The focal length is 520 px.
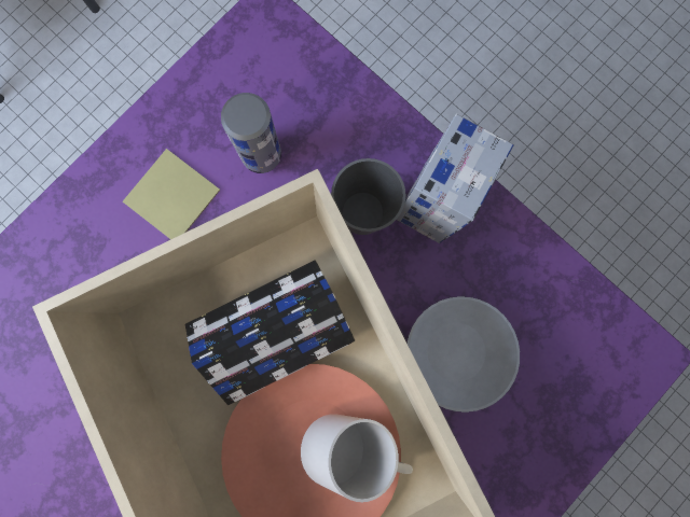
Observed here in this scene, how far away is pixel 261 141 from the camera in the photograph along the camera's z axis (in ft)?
1.84

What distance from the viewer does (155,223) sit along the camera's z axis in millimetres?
657

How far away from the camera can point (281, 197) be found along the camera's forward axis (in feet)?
1.64

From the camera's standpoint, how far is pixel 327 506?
0.62m

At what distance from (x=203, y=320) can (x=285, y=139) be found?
0.859ft

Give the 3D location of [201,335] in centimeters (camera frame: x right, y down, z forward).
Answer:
(-15.8, 8.4, 56.2)

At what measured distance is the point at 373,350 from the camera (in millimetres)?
649

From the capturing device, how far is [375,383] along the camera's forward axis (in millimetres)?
644

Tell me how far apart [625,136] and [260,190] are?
1.26 m

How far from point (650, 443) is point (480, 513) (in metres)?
1.19

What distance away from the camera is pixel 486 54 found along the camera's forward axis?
1.51 metres

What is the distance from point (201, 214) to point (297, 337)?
218mm

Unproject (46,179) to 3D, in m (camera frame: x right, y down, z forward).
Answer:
(-0.841, -0.224, 1.433)

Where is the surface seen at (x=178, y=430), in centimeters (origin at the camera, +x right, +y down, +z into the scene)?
(-20.5, 21.1, 63.0)

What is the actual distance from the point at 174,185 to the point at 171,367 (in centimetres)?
23.2

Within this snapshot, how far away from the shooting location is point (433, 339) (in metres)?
0.65

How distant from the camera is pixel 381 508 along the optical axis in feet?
1.98

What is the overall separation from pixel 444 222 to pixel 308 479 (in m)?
0.35
